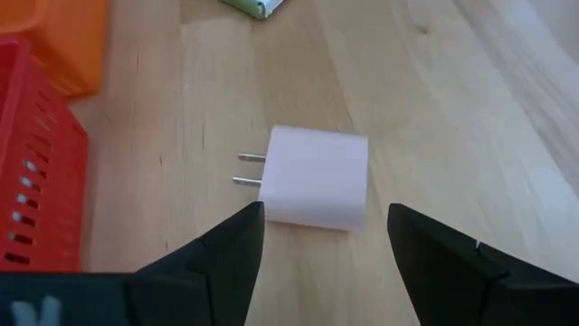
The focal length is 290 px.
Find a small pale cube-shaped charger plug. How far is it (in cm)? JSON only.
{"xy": [311, 177], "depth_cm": 12.0}
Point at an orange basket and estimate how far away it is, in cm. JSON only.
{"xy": [54, 45], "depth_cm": 13.4}
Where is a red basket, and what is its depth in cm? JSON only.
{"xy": [37, 172], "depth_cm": 11.1}
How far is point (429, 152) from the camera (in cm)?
15.1
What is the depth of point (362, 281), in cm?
12.5
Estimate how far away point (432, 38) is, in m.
0.19
